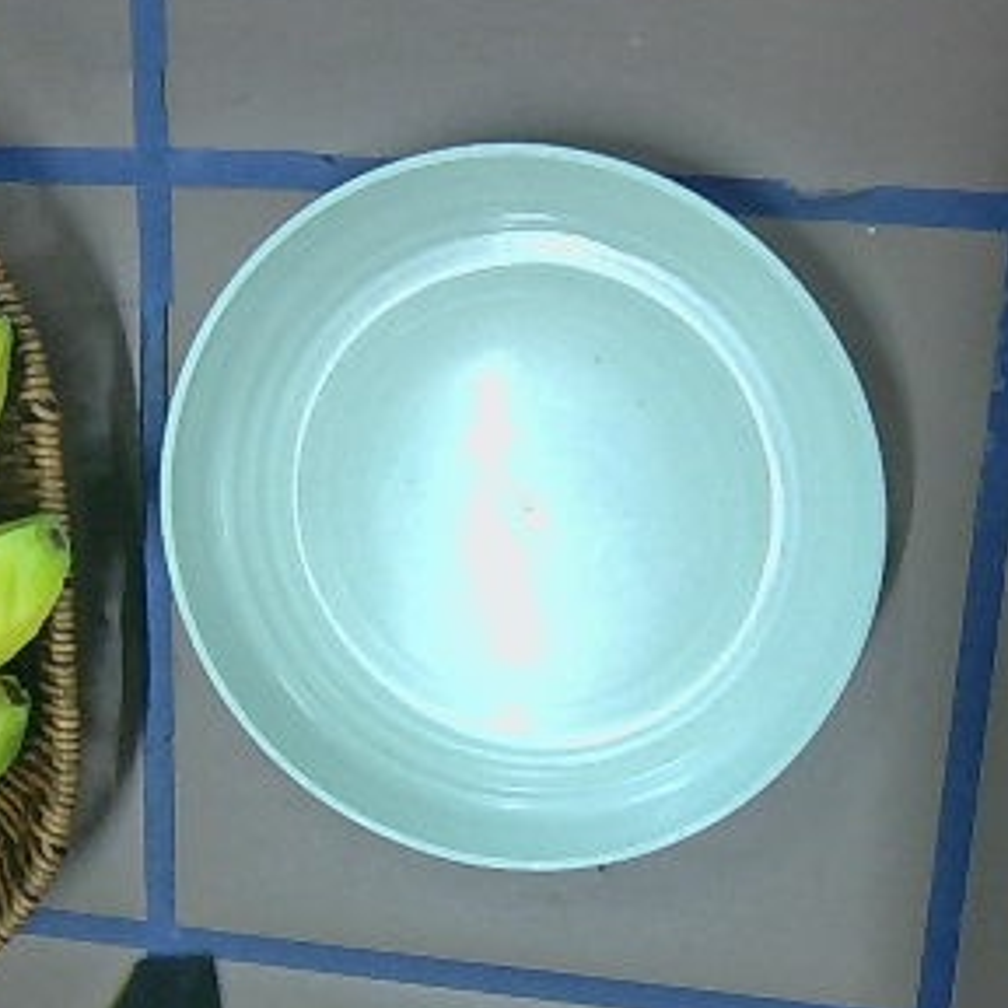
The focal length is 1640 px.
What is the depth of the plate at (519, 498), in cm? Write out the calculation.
Actual size ≈ 19.6 cm
Edges: (525, 145), (525, 869)
Size in pixels = 869 - 145 = 724 px
Depth = focal length · actual size / size in pixels = 1640 · 19.6 / 724 = 44.4 cm
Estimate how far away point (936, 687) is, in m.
0.455
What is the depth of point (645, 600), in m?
0.453
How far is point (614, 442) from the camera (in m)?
0.444
